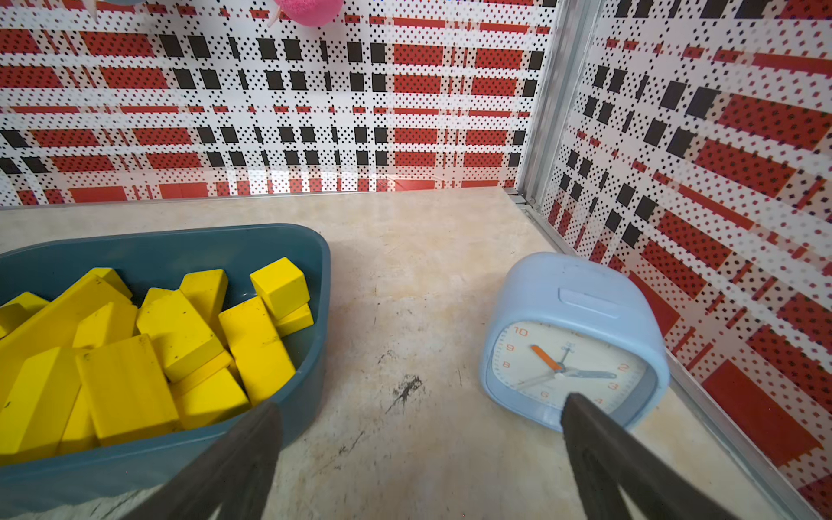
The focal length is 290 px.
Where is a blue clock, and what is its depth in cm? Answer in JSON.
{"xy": [573, 314], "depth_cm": 15.0}
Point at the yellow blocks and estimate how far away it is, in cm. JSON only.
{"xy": [176, 329], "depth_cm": 19.2}
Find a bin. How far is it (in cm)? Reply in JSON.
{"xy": [287, 238], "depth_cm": 24.3}
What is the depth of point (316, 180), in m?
0.486
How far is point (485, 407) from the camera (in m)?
0.207
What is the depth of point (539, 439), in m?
0.194
